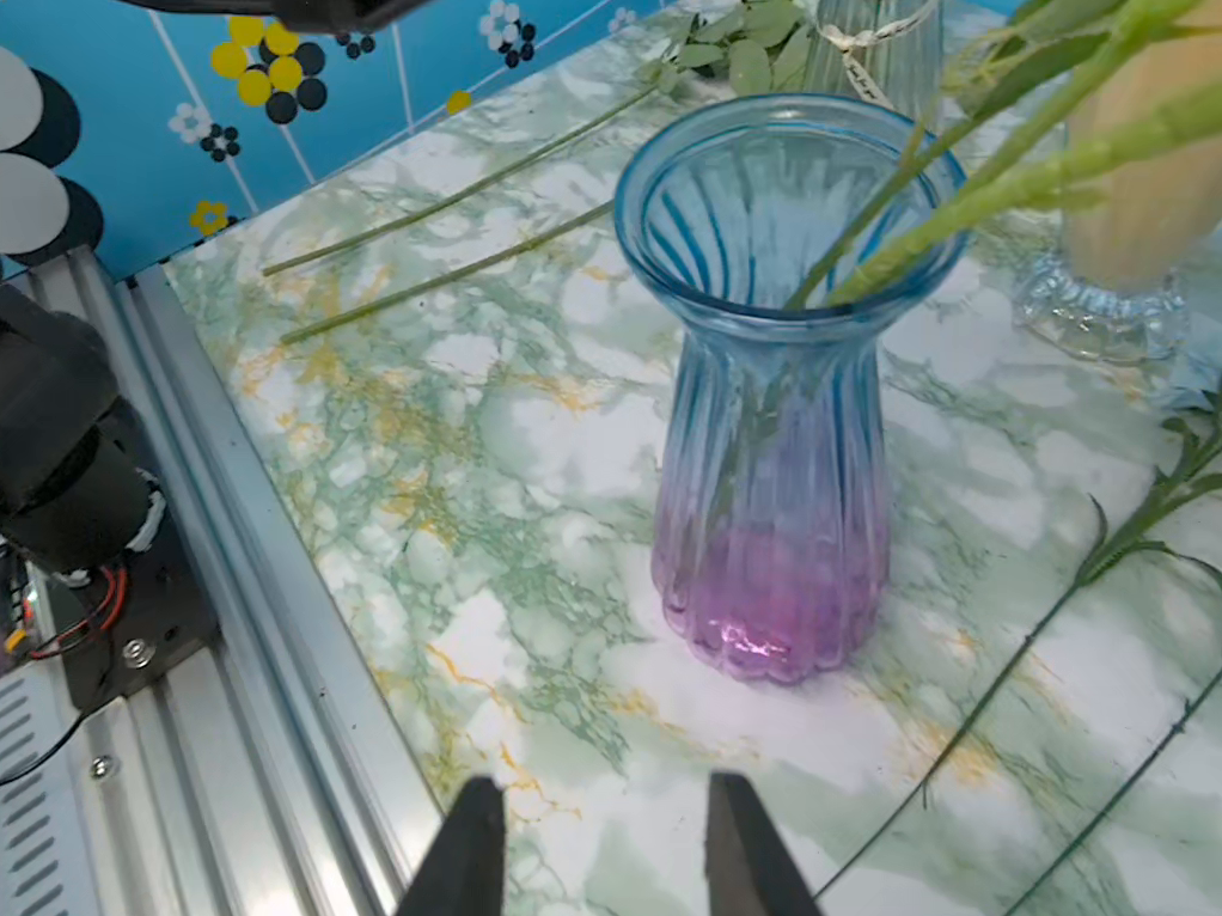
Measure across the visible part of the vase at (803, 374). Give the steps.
Real size: about 21.2 cm
Opposite edges: (775, 96), (834, 665)
Size in pixels = sqrt((834 - 775)^2 + (665 - 96)^2) = 572 px
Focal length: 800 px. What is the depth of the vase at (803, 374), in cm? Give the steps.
Distance from the camera = focal length * real size / size in pixels = 800 * 21.2 / 572 = 29.7 cm
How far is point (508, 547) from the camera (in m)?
0.43
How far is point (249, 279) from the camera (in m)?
0.61
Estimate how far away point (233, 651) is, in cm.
40.5
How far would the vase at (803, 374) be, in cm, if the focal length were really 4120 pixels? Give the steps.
Distance from the camera = focal length * real size / size in pixels = 4120 * 21.2 / 572 = 152.7 cm
